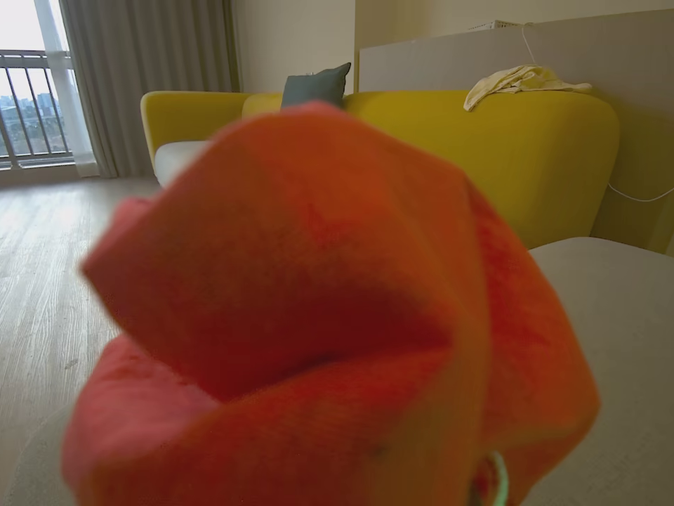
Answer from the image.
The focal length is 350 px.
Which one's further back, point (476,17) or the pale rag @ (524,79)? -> point (476,17)
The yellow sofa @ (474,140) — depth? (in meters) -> 0.92 m
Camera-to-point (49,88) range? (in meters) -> 2.68 m
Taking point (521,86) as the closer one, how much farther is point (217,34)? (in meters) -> 2.12 m
